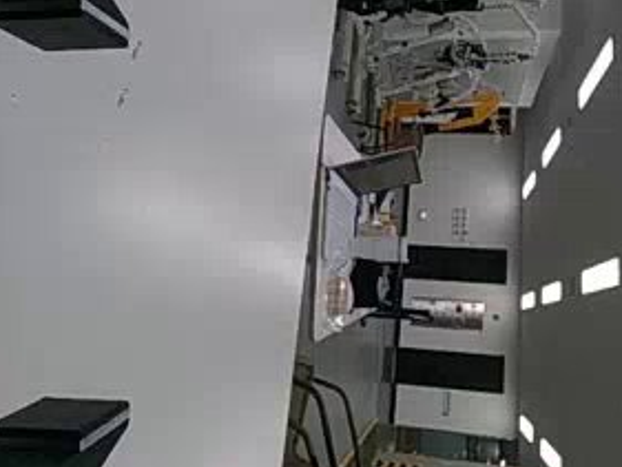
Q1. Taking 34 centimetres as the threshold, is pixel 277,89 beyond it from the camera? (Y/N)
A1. Y

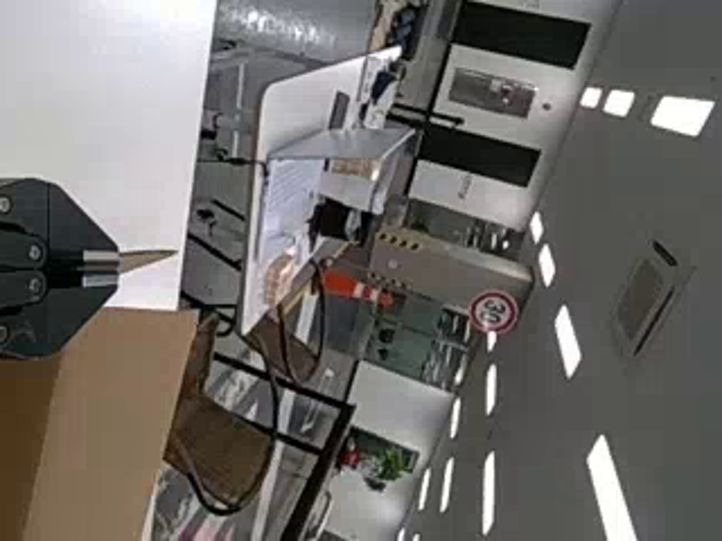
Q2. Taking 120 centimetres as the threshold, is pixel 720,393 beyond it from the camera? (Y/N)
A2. Y

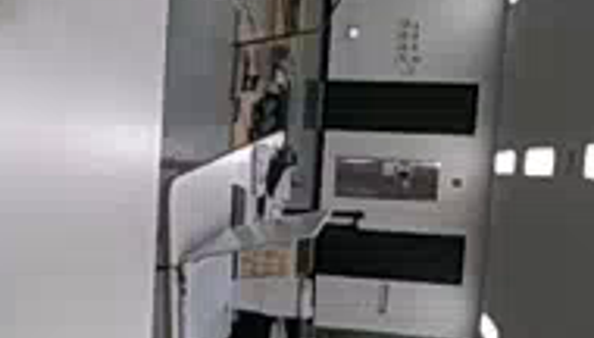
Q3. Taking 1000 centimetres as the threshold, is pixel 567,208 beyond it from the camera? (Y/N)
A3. N

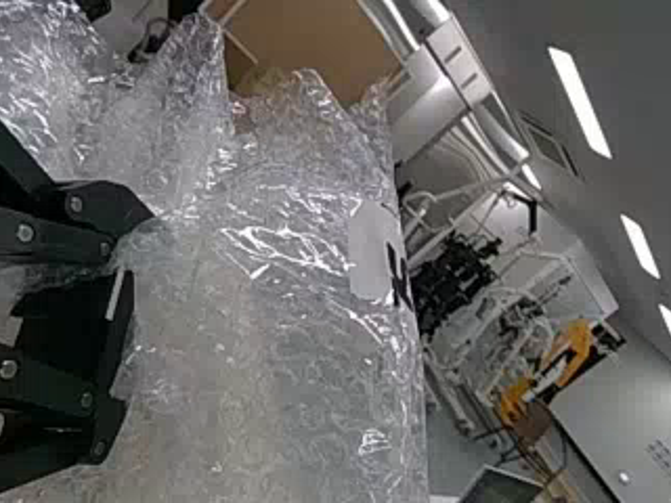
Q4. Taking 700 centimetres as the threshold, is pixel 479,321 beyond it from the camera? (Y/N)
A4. N

